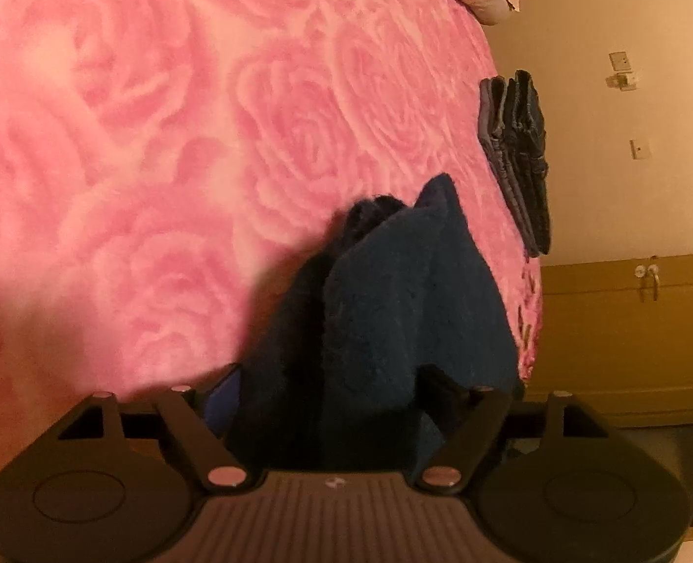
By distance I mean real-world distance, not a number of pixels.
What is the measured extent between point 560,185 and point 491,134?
3.800 ft

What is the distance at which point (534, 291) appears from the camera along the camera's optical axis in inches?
28.38

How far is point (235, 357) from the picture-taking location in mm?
151

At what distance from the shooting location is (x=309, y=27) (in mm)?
207

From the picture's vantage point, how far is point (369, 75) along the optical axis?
0.862 ft

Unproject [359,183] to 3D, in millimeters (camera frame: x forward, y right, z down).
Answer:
(237, 9, -65)

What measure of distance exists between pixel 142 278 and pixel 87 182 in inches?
1.68

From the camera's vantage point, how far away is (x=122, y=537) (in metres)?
0.038

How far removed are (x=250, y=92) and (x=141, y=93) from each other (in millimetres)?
62

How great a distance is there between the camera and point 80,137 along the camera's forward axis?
10.0 centimetres

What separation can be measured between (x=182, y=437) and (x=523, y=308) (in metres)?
0.658

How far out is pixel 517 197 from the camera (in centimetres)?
56.9

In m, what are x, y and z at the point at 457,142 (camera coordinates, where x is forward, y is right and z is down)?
(0.413, 0.138, -0.170)

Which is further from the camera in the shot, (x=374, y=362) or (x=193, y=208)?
(x=193, y=208)

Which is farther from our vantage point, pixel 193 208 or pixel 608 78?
pixel 608 78

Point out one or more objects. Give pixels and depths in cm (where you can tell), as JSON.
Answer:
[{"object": "pink rose-patterned bedspread", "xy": [146, 166], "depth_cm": 12.4}, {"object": "wooden cabinet", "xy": [636, 338], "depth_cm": 123.0}, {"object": "dark navy fleece garment", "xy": [391, 313]}]

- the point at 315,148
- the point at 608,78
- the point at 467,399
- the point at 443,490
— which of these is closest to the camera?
the point at 443,490

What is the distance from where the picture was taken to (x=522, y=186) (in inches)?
21.69
